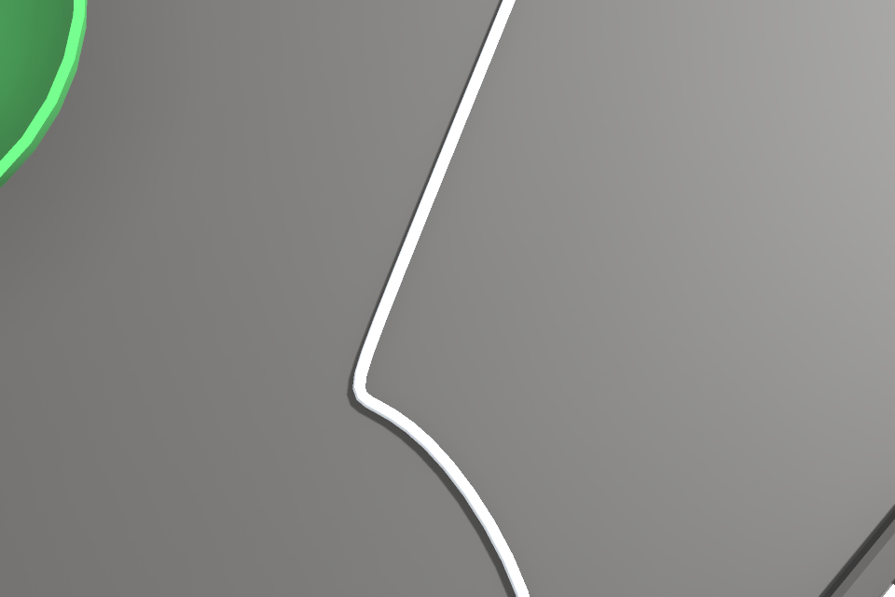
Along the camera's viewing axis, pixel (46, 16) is 44.9 centimeters out.
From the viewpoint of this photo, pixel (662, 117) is 45.8 centimeters away.
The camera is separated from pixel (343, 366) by 44.3 centimeters.
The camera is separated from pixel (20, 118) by 44.3 centimeters.
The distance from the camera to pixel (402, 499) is 43.5 centimeters.
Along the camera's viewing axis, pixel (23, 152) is 41.1 centimeters out.
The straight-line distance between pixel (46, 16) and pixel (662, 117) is 18.0 centimeters.
